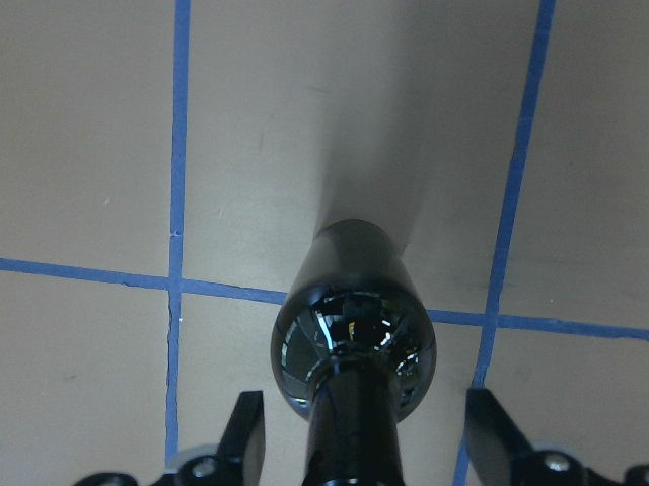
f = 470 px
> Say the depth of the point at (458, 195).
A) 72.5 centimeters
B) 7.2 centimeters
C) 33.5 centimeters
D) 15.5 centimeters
C
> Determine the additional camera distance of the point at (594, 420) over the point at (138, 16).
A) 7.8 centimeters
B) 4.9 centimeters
B
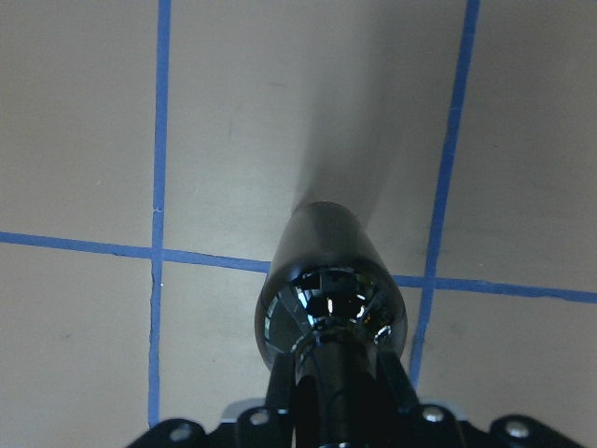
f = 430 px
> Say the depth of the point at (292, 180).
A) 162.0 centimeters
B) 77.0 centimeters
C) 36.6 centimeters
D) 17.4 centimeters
C
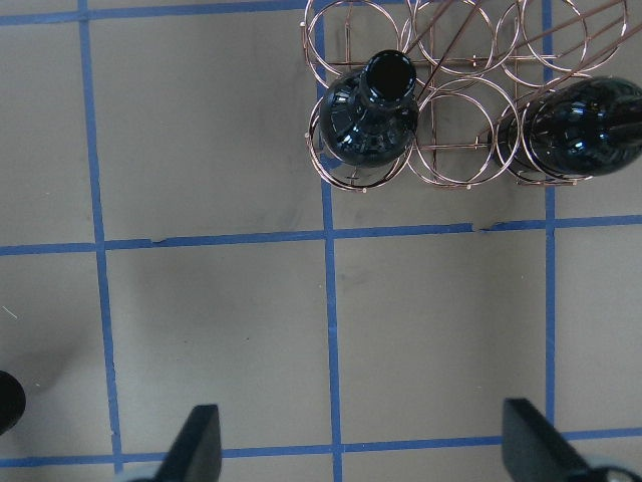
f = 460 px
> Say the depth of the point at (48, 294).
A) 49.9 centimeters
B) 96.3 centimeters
A
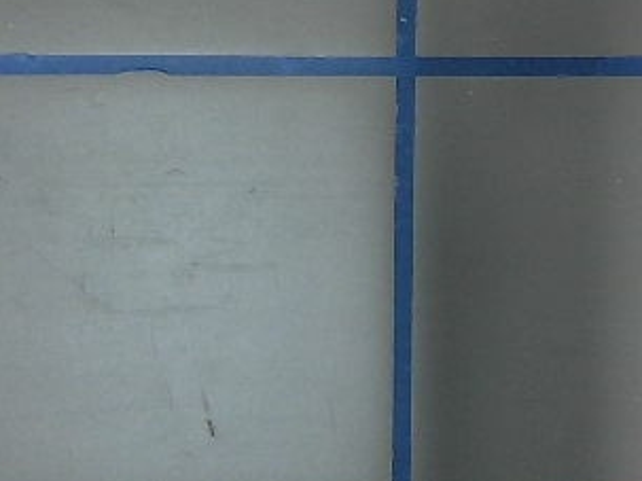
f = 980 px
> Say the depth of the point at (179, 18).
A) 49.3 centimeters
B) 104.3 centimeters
A
